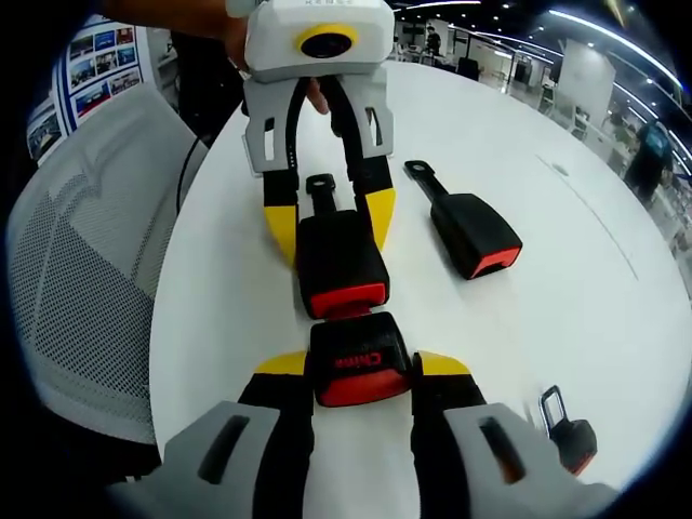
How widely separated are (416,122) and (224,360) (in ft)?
1.369

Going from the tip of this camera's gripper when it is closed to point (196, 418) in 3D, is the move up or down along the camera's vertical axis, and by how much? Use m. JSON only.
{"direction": "down", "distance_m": 0.043}

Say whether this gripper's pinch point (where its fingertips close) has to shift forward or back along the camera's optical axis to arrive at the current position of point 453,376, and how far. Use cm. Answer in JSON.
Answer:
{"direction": "back", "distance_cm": 4.8}

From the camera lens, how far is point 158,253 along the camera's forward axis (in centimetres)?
19.5

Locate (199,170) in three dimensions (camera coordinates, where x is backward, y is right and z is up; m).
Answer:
(-0.269, -0.229, 0.127)

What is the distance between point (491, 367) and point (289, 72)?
21.0cm

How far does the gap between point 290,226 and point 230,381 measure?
107mm

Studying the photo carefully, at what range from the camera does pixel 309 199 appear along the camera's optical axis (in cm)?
20.8

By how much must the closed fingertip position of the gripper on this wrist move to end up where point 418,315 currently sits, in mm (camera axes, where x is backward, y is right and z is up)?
(-13, 38, 24)

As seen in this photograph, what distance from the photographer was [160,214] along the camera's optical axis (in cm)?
21.5

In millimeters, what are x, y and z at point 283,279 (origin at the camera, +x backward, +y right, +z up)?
(-156, -49, -17)

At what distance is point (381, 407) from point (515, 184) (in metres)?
0.293

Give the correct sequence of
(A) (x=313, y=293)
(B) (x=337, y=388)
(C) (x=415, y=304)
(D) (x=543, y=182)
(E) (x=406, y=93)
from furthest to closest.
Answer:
(E) (x=406, y=93) > (D) (x=543, y=182) > (C) (x=415, y=304) > (A) (x=313, y=293) > (B) (x=337, y=388)

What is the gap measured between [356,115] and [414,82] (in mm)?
679

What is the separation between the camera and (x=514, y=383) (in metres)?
0.103

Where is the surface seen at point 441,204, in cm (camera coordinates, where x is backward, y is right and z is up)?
(-17.2, 7.1, 4.0)

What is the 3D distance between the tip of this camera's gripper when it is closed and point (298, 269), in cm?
6.5

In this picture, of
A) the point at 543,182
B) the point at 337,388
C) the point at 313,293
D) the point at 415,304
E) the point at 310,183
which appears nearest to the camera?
the point at 337,388

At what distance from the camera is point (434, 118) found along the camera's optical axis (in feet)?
1.175

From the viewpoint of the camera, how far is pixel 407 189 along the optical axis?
0.216m

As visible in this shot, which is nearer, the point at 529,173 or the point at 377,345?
the point at 377,345

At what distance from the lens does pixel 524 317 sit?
0.130 metres

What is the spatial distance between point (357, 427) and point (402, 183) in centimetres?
21.4

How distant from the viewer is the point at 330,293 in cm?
11.9

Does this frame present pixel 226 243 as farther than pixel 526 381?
Yes

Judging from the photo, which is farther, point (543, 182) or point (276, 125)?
point (543, 182)

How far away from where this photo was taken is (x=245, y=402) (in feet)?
0.197
